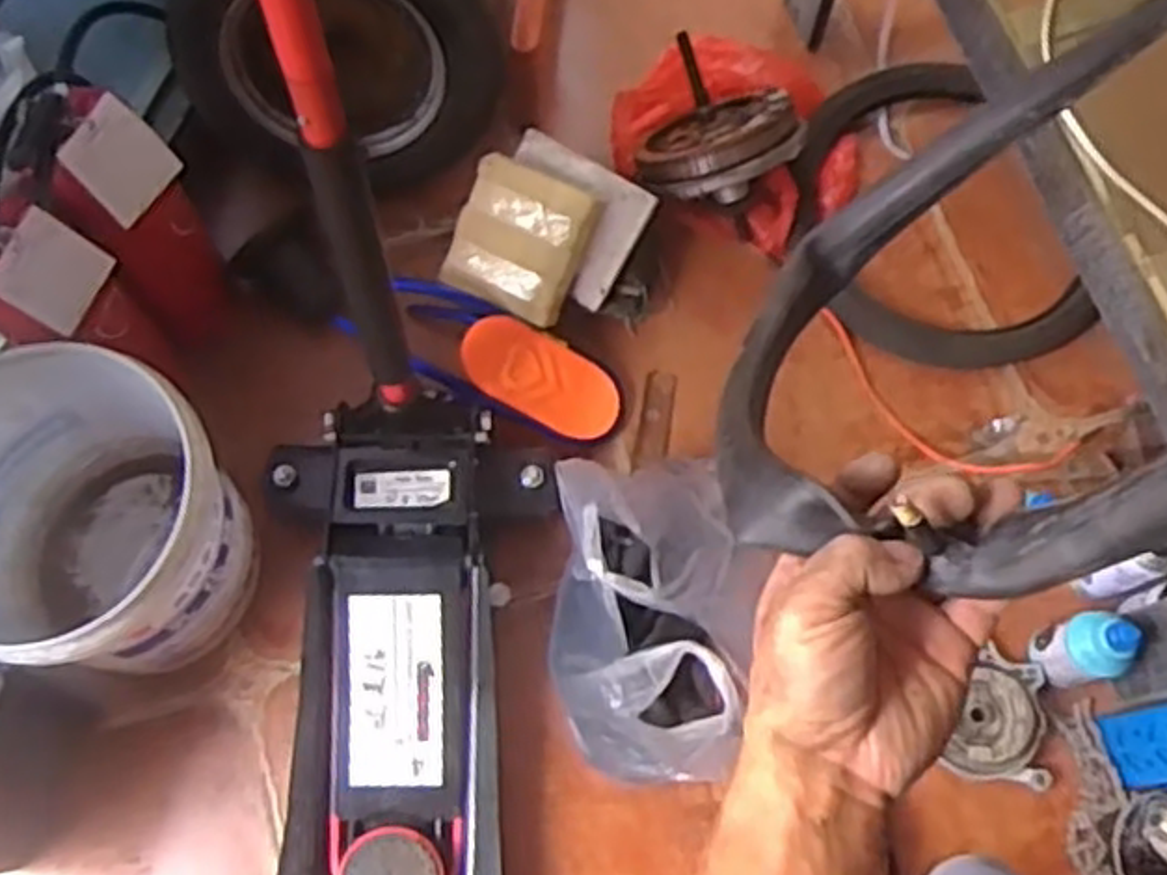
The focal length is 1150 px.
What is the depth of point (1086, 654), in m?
1.19
